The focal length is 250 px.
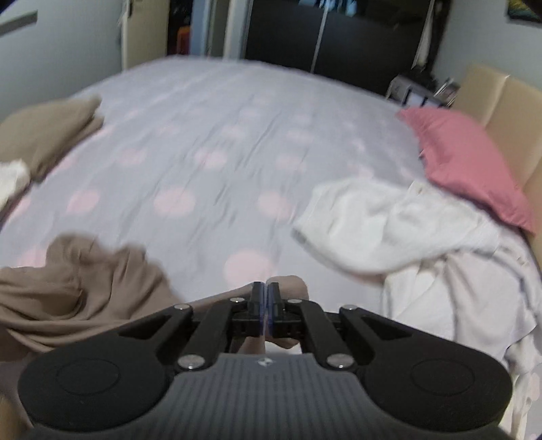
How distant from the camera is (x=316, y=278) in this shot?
1.141ft

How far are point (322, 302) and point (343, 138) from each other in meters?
0.55

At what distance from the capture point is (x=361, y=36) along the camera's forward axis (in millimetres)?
1636

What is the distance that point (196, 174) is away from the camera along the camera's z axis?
0.47m

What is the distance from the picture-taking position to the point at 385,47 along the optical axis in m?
1.63

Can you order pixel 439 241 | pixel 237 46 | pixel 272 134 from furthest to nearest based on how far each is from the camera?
pixel 237 46 → pixel 272 134 → pixel 439 241

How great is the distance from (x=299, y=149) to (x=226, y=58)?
2113mm

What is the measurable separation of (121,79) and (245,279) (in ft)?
3.99

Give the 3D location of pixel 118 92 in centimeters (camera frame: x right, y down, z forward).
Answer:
(-59.0, -54.2, 78.3)

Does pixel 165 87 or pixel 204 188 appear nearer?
pixel 204 188

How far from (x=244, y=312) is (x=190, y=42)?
13.321 ft

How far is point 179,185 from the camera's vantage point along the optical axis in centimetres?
43.8

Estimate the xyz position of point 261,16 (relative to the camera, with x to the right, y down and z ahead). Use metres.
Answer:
(-0.055, -1.958, 1.737)

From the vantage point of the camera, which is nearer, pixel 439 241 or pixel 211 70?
pixel 439 241

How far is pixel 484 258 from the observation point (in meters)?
0.27

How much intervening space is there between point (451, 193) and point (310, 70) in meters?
1.95

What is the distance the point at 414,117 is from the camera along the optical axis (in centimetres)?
95.8

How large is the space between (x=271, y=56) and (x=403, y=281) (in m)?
2.41

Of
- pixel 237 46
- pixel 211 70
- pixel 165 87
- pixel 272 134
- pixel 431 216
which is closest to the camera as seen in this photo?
pixel 431 216

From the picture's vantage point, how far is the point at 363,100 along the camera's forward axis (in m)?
1.12

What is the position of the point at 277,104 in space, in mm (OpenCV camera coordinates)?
(37, -430, 811)

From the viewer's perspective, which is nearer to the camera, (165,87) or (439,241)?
(439,241)

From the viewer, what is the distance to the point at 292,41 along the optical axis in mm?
1854
